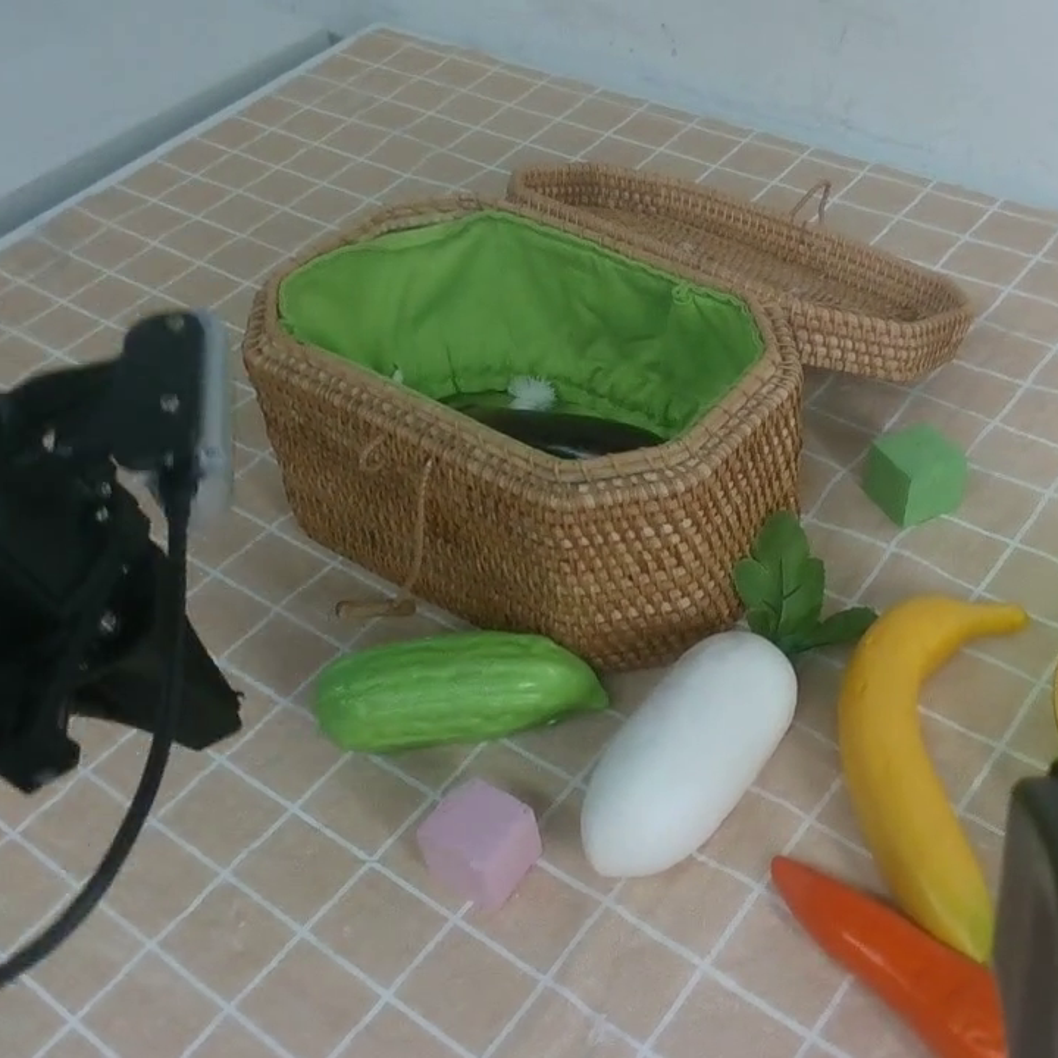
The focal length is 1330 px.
Check the length of the light green cucumber at [448, 688]. Use mm. Number only. 124
To grasp the light green cucumber at [448, 688], what opening width is needed? Use mm. Number only. 50
